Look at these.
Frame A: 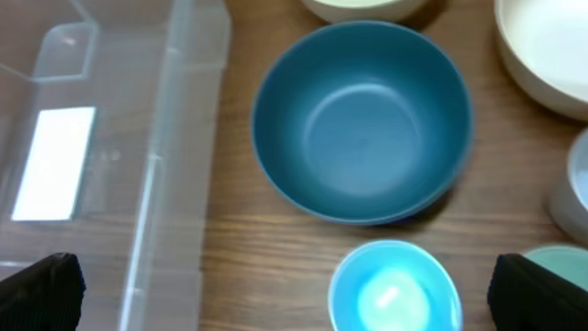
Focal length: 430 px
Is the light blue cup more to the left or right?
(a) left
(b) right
(b) right

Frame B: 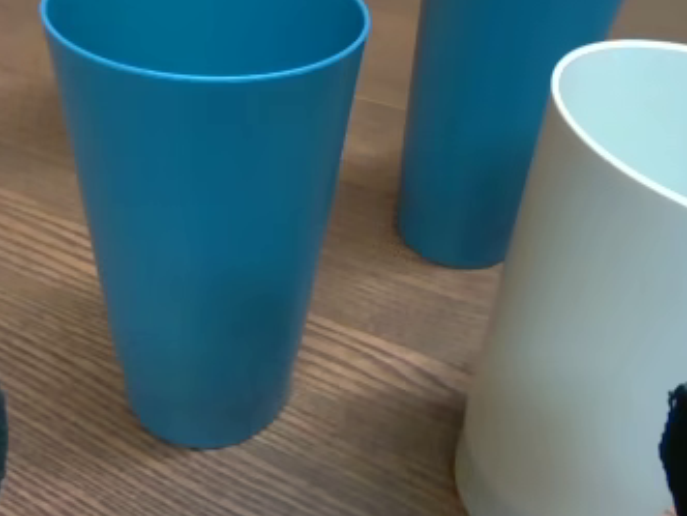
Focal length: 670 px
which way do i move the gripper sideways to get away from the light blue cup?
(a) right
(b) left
(a) right

